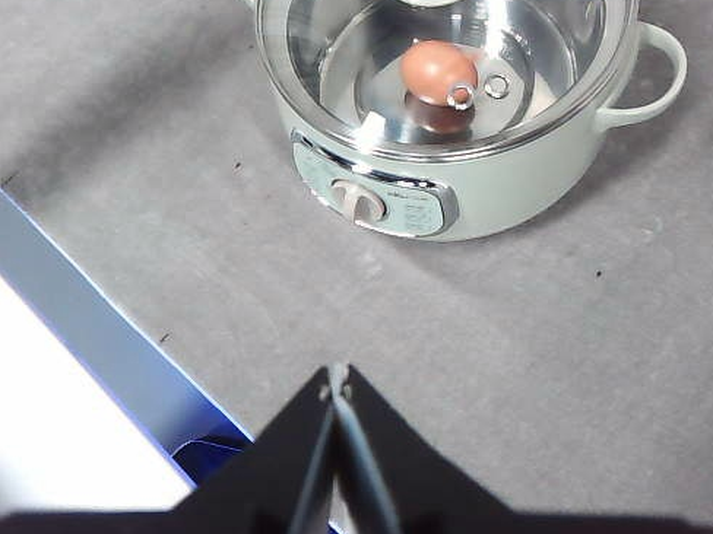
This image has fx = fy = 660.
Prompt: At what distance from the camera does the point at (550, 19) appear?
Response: 0.479 meters.

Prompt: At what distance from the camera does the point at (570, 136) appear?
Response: 0.396 meters.

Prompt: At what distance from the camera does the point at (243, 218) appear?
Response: 0.538 meters.

